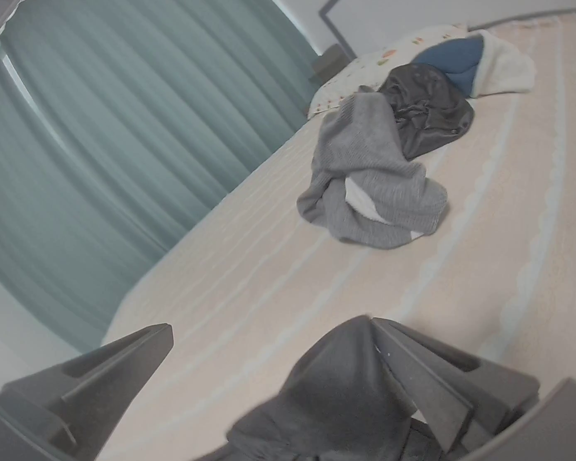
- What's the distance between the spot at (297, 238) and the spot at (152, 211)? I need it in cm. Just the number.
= 126.8
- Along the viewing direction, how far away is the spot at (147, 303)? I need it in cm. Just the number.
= 64.1
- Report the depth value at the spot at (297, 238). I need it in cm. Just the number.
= 33.5
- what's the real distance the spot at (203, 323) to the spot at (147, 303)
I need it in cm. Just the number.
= 48.1
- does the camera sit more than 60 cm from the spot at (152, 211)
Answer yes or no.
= yes
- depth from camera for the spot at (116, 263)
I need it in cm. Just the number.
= 125.4
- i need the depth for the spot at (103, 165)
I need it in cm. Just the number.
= 102.5
